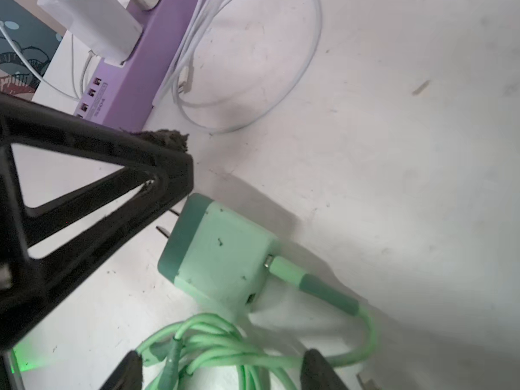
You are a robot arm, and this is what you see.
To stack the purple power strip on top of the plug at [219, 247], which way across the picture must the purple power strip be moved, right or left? right
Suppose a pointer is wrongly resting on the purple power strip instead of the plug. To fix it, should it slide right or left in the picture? right
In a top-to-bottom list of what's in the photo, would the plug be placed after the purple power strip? yes
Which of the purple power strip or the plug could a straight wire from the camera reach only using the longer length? the purple power strip
